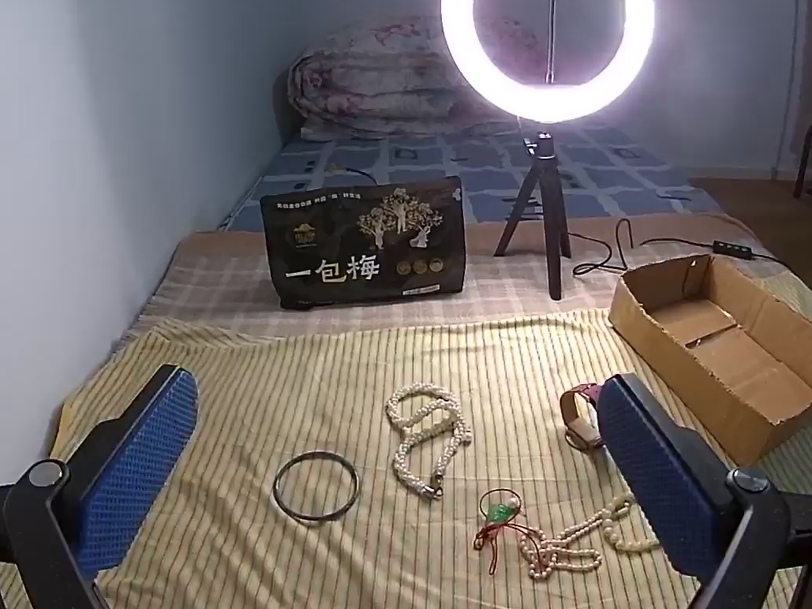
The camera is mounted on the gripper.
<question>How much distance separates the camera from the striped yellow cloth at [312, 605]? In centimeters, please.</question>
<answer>Around 26.3 cm</answer>
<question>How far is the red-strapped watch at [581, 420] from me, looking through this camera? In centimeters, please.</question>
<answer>Around 40.1 cm</answer>
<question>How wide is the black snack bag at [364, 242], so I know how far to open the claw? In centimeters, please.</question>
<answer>Around 14.5 cm</answer>
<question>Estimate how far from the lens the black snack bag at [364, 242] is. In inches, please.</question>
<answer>Around 22.8 in</answer>
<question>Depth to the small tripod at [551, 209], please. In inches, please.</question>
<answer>Around 23.4 in</answer>
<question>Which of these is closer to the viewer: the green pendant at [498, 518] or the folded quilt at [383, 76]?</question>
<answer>The green pendant</answer>
